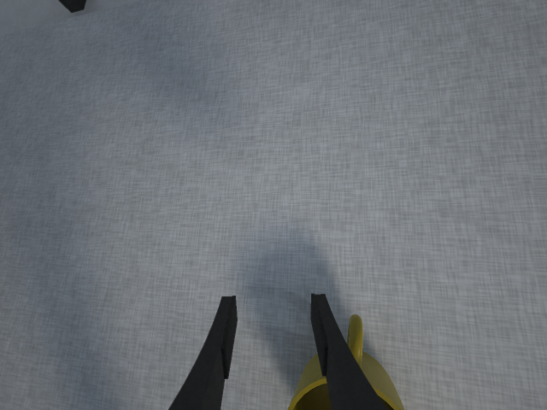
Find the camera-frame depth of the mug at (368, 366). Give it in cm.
The camera is 21.5 cm from the mug at (368, 366).
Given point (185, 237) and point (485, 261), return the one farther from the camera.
point (185, 237)
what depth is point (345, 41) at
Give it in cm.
34.6 cm, roughly.
